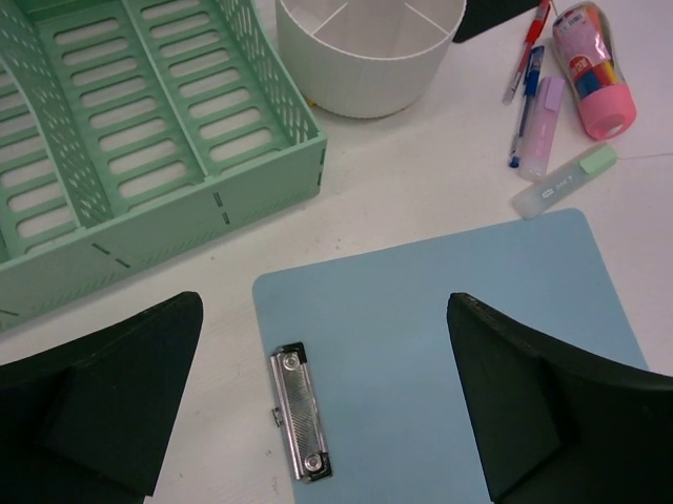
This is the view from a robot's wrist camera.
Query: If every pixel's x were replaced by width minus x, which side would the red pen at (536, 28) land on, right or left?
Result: left
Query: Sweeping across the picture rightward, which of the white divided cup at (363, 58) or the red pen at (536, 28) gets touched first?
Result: the white divided cup
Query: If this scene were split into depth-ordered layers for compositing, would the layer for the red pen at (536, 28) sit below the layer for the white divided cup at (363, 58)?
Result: yes
